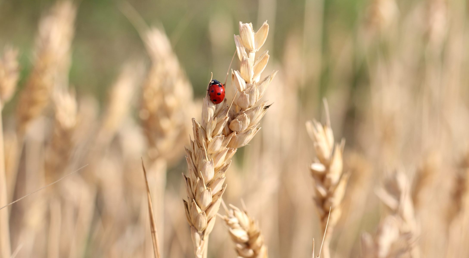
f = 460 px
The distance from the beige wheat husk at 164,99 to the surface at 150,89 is 0.4 inches.
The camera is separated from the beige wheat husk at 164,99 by 10.3 inches.
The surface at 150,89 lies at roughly 10.4 inches from the camera.
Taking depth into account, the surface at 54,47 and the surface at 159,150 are 3.7 inches apart.
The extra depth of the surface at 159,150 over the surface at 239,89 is 4.1 inches.
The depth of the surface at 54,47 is 11.0 inches.
